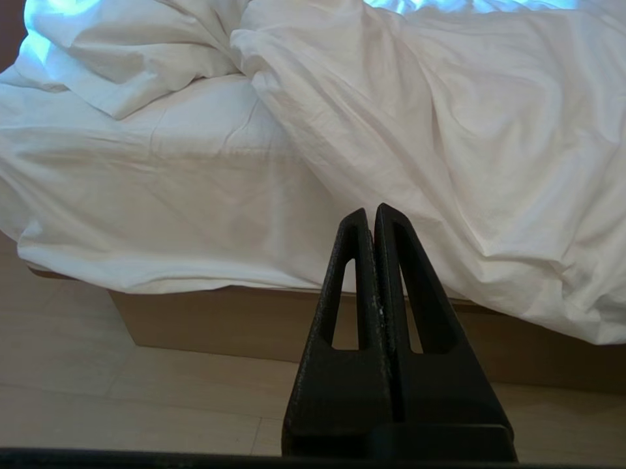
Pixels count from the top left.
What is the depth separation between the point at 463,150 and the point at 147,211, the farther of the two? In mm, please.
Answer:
Close to 216mm.
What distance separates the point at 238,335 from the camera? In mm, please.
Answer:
870mm or so.
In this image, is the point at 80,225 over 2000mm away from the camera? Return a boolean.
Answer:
false
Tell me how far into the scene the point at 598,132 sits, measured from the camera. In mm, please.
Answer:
Close to 438mm.
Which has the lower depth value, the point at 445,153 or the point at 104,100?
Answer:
The point at 445,153 is closer.
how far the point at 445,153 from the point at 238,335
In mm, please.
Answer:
Straight line: 596mm.
